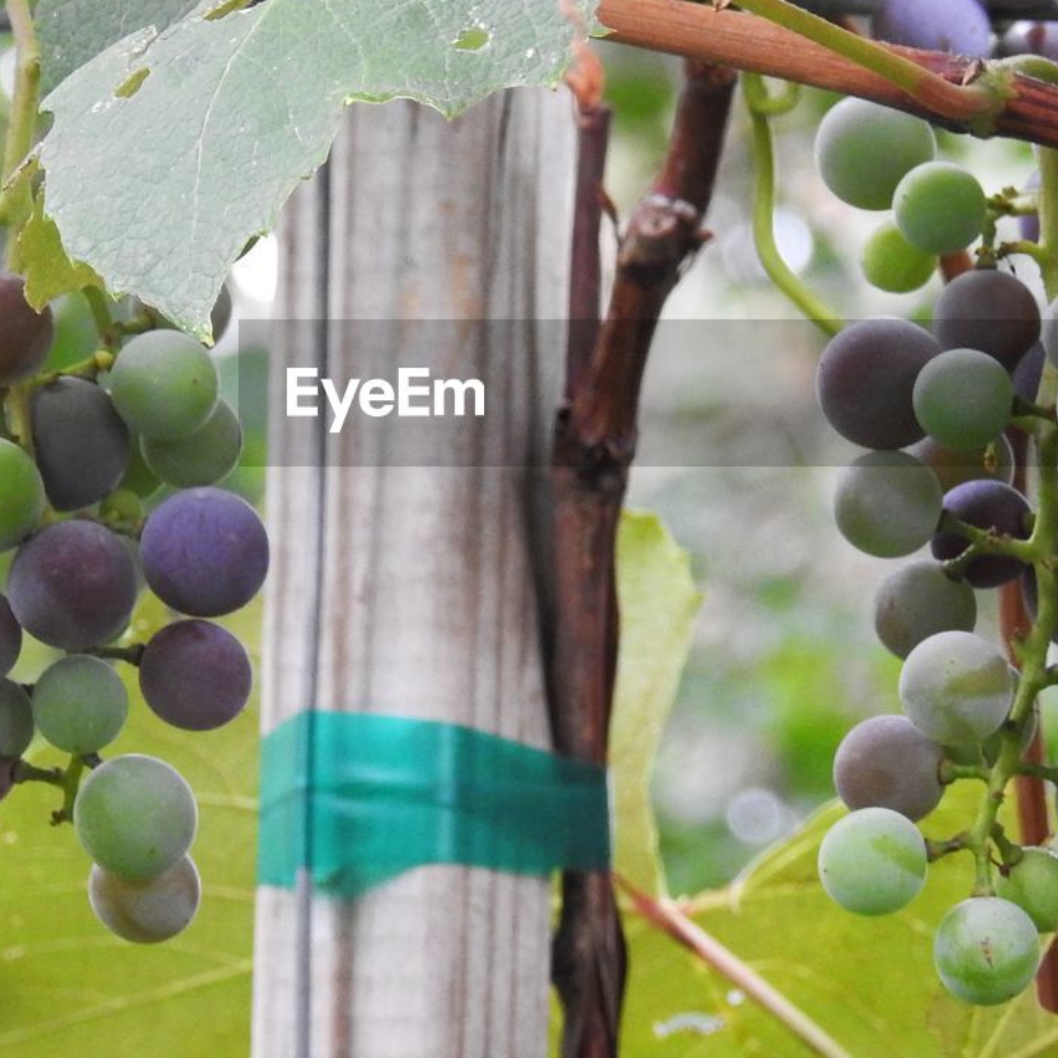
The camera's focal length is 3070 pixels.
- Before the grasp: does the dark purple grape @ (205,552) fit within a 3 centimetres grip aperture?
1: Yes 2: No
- 1: Yes
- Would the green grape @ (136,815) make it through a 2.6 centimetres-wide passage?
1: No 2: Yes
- 2: Yes
